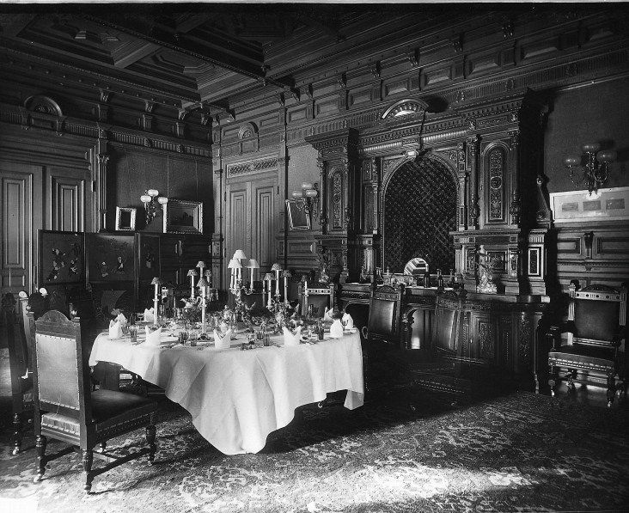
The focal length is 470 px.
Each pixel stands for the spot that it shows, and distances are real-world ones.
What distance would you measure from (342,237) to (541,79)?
3466mm

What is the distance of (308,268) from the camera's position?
8.41 m

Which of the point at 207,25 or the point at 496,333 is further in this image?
the point at 207,25

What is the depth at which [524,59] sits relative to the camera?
603 centimetres

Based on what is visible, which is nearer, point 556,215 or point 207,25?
point 556,215

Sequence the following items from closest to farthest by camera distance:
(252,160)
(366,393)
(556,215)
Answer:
(366,393) < (556,215) < (252,160)

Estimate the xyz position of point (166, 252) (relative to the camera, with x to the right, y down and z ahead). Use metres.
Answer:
(-2.87, -0.08, 9.00)

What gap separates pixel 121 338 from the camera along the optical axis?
153 inches

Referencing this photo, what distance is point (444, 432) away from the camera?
3.93 metres

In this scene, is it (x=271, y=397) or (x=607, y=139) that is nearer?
(x=271, y=397)

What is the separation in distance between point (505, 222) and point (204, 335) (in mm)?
4036

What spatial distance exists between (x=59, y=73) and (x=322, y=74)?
436cm

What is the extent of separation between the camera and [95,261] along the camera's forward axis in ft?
25.7

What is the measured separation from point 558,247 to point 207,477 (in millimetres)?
4909

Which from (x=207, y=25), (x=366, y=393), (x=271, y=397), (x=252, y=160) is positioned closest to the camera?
(x=271, y=397)

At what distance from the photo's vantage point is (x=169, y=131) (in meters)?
9.42

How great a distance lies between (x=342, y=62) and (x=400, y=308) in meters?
4.57

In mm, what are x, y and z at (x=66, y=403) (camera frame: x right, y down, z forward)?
(-1562, 926, 2934)

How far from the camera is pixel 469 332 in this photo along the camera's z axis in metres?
5.84

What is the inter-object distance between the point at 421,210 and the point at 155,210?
199 inches

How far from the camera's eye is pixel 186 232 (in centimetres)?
944

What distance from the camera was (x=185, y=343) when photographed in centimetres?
363

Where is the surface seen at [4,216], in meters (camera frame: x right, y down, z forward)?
(-4.76, -0.61, 7.15)
